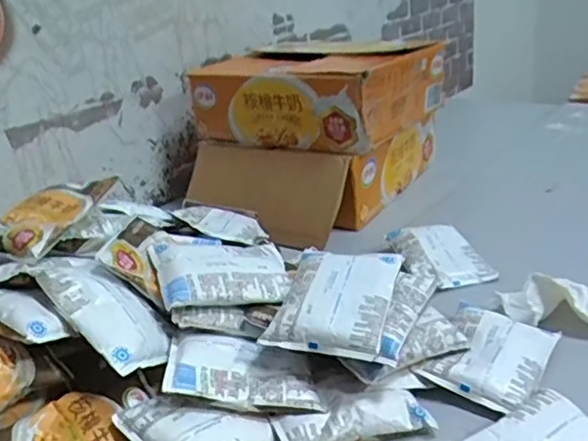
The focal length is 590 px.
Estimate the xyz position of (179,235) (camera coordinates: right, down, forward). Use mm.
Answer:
(-118, 15, 611)

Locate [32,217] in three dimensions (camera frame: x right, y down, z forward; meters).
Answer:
(-0.247, -0.003, 0.561)

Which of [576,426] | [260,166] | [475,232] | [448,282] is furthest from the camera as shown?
[475,232]

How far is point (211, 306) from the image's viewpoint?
20.44 inches

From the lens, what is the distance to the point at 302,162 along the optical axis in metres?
0.809

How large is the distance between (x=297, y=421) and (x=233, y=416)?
0.163 feet

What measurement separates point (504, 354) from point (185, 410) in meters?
0.273

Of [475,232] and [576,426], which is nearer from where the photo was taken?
[576,426]

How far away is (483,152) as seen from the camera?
1247 mm

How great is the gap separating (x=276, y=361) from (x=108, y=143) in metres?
0.542

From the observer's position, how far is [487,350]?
52.3 centimetres

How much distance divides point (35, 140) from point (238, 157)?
0.280 metres

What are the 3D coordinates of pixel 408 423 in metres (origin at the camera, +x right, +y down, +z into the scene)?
(0.091, 0.161, 0.472)

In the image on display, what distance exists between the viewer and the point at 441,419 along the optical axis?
50.1 cm

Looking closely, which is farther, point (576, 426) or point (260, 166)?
point (260, 166)

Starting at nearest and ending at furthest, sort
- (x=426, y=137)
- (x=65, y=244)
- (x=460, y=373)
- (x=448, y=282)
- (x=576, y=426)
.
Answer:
(x=576, y=426), (x=460, y=373), (x=65, y=244), (x=448, y=282), (x=426, y=137)

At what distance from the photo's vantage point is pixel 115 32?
0.885 m

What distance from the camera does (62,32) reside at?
0.814 m

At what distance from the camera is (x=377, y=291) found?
50.1 centimetres

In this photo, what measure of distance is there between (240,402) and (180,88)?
0.664 m

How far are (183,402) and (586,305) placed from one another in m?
0.414

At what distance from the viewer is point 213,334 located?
513 mm
